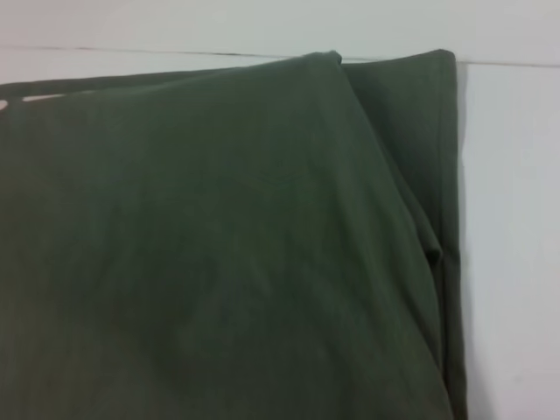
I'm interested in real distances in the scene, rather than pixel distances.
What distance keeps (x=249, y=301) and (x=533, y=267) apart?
0.128m

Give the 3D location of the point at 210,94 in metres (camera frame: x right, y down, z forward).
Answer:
(-0.046, -0.074, 0.331)

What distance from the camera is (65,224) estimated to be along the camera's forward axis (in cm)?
29.4

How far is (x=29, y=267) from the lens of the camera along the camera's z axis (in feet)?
0.928

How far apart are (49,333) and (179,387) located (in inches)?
2.96

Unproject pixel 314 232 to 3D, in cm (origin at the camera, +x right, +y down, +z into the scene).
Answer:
(1.5, 1.0, 26.1)

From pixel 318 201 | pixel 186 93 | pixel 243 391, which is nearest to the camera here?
pixel 243 391

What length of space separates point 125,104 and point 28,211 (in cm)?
8.9

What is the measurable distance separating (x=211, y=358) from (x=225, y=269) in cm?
4.3

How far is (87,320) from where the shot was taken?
0.849 ft

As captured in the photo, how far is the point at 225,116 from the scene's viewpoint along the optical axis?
12.53 inches

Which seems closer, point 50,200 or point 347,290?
point 347,290

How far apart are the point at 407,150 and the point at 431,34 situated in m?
0.093

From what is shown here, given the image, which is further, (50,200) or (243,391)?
(50,200)

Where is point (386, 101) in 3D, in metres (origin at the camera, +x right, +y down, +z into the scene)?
(0.058, -0.063, 0.302)

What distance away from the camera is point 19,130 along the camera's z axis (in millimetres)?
349

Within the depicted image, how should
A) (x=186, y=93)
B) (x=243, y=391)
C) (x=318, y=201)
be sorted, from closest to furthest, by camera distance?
1. (x=243, y=391)
2. (x=318, y=201)
3. (x=186, y=93)

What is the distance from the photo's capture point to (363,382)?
0.719 feet

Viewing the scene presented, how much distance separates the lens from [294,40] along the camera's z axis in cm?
34.8

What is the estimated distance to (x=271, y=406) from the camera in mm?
220

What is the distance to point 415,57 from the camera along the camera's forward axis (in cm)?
31.7

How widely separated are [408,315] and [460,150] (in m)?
0.097

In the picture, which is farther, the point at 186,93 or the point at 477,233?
the point at 186,93
